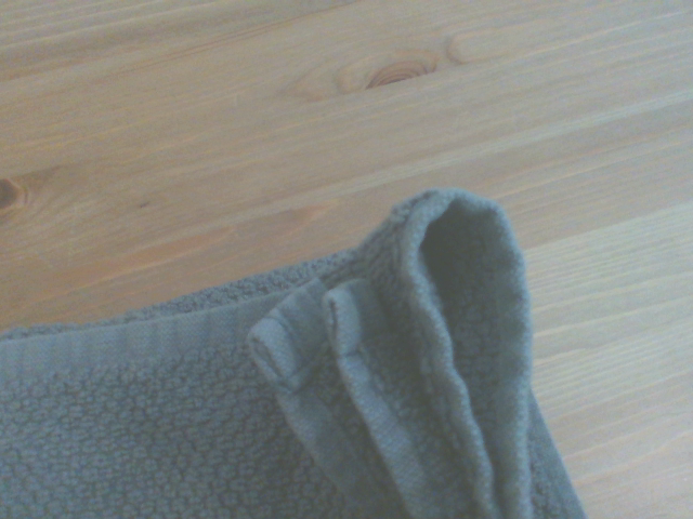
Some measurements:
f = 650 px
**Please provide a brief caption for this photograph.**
Grey cloth on a wooden table

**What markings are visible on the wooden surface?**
Wood grain and dark knots

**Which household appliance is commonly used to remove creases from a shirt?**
An iron

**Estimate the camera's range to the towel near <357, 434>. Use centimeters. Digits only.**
22.0

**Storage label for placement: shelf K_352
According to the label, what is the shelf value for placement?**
K_352

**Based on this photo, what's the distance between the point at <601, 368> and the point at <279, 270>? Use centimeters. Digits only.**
13.4

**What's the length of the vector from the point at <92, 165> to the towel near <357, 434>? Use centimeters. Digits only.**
15.9

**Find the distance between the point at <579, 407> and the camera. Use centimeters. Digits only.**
25.8

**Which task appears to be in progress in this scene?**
Possibly folding or handling a cloth

